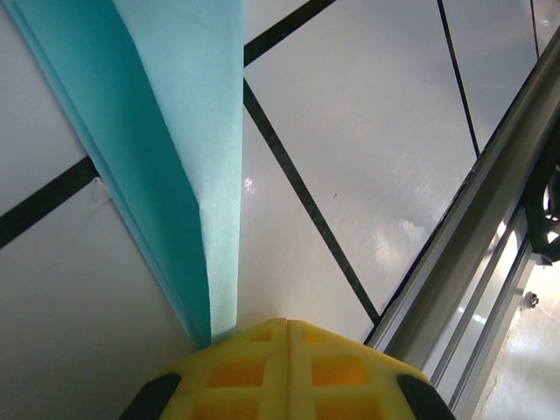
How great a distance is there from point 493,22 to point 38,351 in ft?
0.703

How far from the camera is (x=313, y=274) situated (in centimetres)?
10.3

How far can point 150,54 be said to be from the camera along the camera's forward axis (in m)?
0.066

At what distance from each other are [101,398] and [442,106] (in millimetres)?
151

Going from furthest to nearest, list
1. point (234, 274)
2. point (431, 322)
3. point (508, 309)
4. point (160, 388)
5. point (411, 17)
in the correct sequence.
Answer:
point (508, 309) → point (431, 322) → point (411, 17) → point (234, 274) → point (160, 388)

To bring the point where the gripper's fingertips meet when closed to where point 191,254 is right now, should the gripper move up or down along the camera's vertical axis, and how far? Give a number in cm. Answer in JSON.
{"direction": "up", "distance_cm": 2.5}

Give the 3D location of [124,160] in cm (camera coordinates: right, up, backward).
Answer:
(-2.9, 1.0, -6.6)

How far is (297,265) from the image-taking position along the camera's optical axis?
0.325 feet

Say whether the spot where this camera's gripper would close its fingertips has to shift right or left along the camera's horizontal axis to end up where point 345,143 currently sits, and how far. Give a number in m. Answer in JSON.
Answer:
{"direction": "right", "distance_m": 0.019}

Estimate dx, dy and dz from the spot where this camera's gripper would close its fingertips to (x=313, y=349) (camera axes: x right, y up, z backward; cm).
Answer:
(0.6, 0.5, 2.0)

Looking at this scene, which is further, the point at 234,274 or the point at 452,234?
the point at 452,234

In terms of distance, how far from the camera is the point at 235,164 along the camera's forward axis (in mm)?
81

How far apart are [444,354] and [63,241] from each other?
168 millimetres

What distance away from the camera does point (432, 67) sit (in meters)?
0.135

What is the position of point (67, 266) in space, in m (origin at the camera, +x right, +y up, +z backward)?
(-0.038, -0.010, -0.063)

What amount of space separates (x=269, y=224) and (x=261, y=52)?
0.043m

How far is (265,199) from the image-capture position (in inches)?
3.53

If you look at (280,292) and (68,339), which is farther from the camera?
(280,292)

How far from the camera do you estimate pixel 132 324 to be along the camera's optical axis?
71 millimetres

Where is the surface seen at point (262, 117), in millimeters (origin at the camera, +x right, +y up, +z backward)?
(-4, 24, -87)

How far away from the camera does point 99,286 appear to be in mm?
66

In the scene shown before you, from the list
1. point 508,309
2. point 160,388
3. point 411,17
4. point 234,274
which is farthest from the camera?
point 508,309

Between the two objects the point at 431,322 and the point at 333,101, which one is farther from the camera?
the point at 431,322

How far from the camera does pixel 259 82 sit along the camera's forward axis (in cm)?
8.5

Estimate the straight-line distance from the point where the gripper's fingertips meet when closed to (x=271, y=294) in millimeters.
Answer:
12
